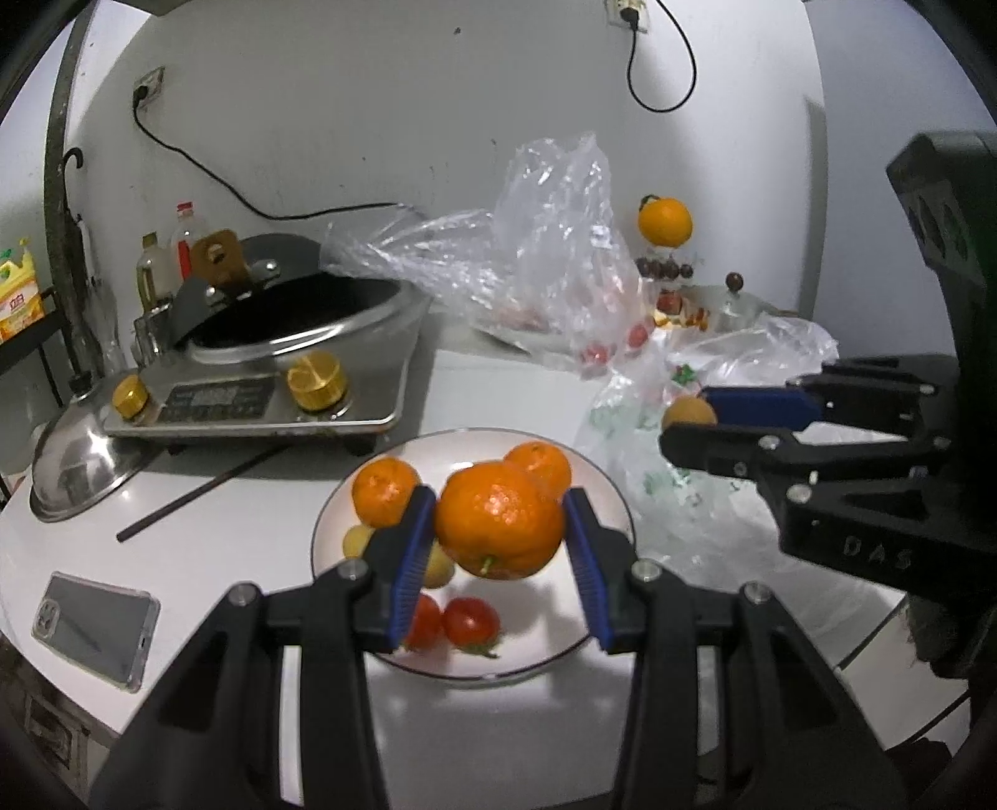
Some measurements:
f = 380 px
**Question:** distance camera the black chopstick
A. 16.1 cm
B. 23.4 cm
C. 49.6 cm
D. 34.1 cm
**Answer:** B. 23.4 cm

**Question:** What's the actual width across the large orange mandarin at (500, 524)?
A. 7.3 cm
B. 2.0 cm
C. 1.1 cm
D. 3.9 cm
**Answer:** D. 3.9 cm

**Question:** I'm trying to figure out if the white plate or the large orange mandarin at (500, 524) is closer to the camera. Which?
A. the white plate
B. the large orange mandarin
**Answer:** B. the large orange mandarin

